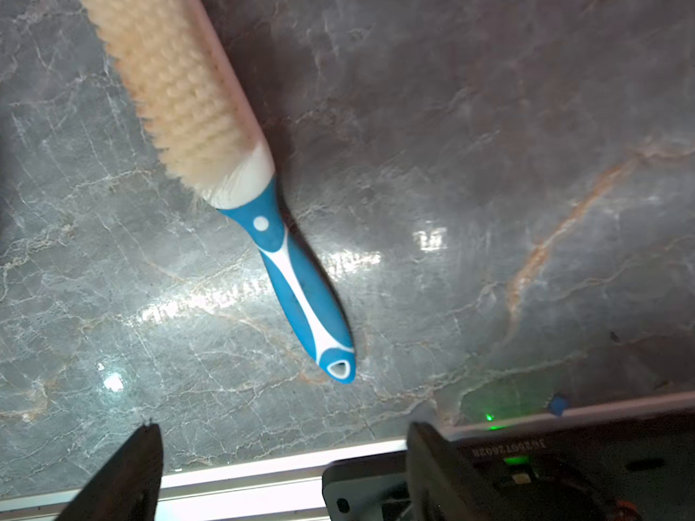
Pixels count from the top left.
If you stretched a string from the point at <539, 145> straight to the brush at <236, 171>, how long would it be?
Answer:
4.7 inches
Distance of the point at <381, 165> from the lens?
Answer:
6.2 inches
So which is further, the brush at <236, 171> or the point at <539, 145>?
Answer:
the point at <539, 145>
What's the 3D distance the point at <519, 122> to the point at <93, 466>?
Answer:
11.4 inches
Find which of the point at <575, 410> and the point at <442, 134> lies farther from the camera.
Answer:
the point at <575, 410>
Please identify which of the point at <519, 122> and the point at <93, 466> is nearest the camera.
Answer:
the point at <519, 122>
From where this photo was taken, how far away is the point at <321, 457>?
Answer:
8.5 inches
